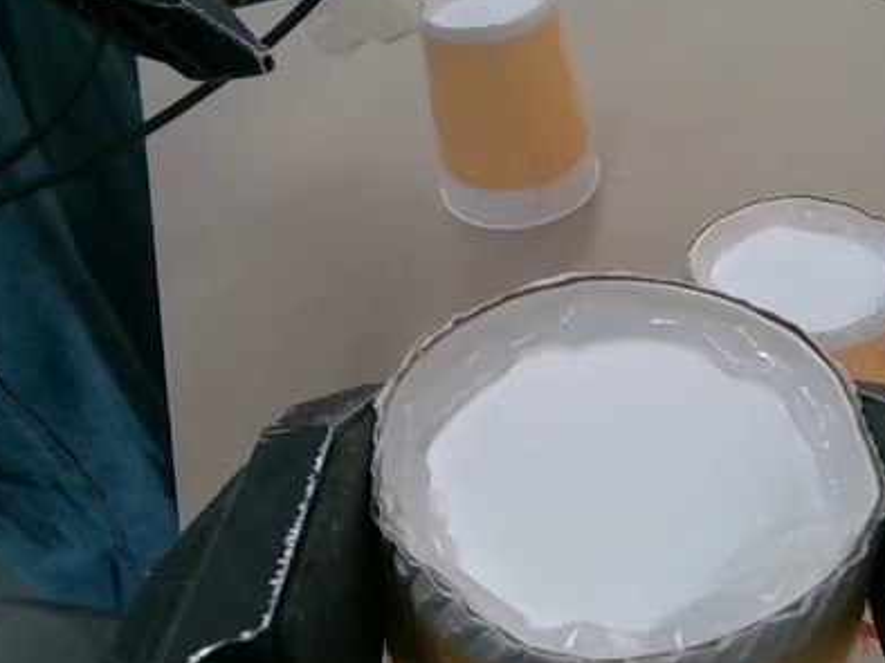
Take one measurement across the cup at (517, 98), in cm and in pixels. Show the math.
Actual size ≈ 6.0 cm
Opposite edges: (433, 109), (580, 91)
Apparent size = √((580 - 433)² + (109 - 91)²) = 148 px
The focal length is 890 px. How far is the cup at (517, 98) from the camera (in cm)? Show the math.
Distance from the camera = focal length × actual size / apparent size = 890 × 6.0 / 148 = 36.1 cm
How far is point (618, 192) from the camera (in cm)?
38.4
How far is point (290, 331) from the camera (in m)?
0.344
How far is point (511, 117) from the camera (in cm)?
34.5
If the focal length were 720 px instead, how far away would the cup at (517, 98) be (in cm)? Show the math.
Distance from the camera = focal length × actual size / apparent size = 720 × 6.0 / 148 = 29.2 cm
